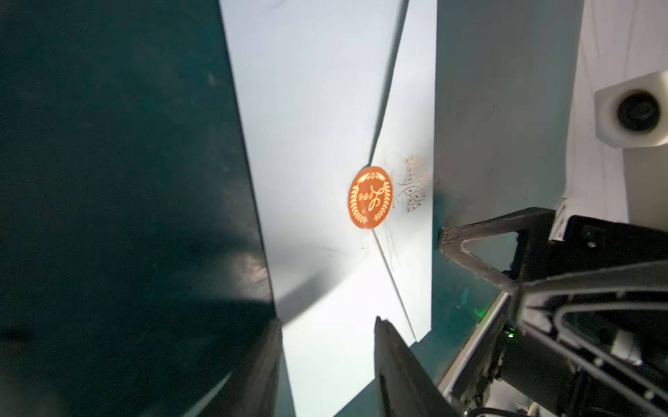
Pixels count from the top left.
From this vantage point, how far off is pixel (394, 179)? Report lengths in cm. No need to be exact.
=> 13 cm
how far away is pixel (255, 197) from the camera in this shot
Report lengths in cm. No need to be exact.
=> 8 cm
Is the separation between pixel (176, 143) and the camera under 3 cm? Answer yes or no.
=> no
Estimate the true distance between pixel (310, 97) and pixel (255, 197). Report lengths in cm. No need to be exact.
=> 4 cm
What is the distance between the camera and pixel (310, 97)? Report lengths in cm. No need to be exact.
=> 9 cm
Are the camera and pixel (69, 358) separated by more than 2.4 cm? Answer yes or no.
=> yes
